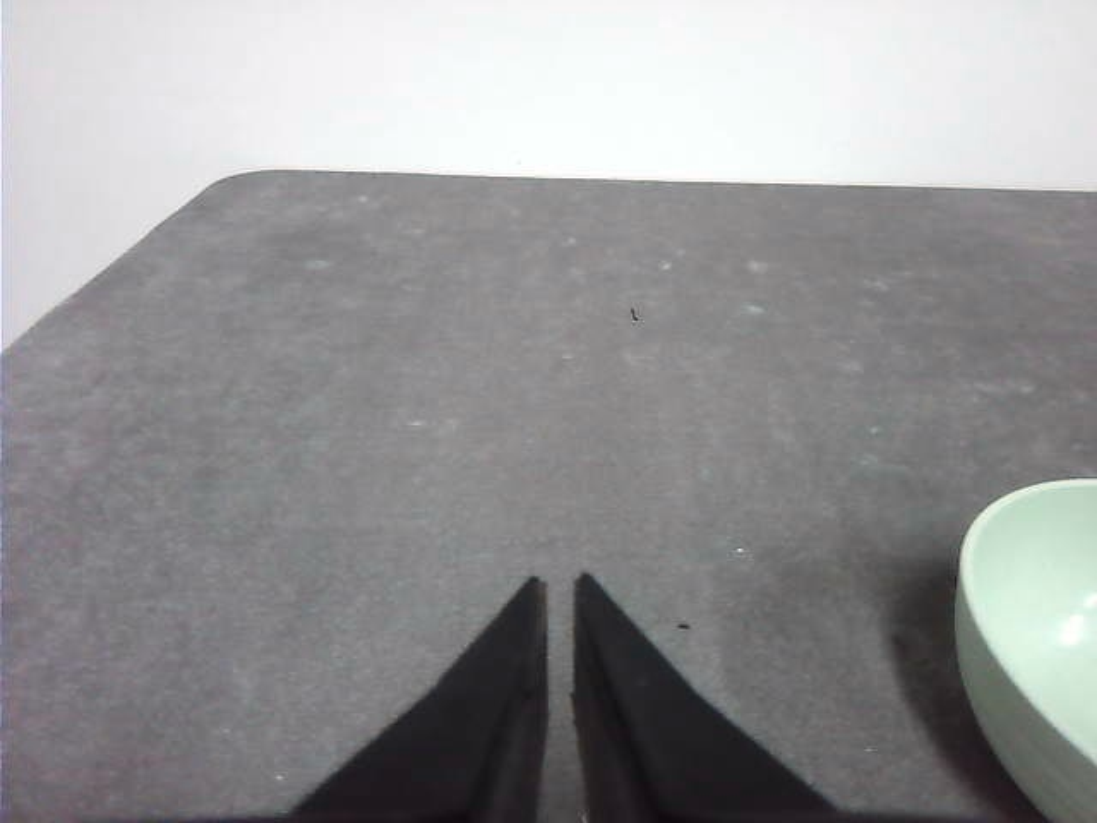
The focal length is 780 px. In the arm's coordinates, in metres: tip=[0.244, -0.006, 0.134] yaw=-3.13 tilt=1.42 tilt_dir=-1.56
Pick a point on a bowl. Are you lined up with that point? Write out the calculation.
Bowl: pixel (1025, 592)
Where the gripper would land if lowered vertically: below the picture
Offset right in the picture ≈ 0.151 m
Offset up in the picture ≈ 0.101 m
Picture right, in the arm's axes = (cos(yaw), sin(yaw)) = (cos(-3.13), sin(-3.13)) = (-1.000, -0.012)
Picture up, in the arm's axes = (-sin(yaw), cos(yaw)) = (0.012, -1.000)
Move = offset right × picture right + offset up × picture up = 0.151 × (-1.000, -0.012) + 0.101 × (0.012, -1.000) = (-0.150, -0.103) m
Goal = tip + move = (0.244, -0.006) + (-0.150, -0.103) = (0.094, -0.109) m
Distance to move = √((-0.150)² + (-0.103)²) = 0.182 m
Lined up (within 0.02 m)? 0.182 ≥ 0.02, so no
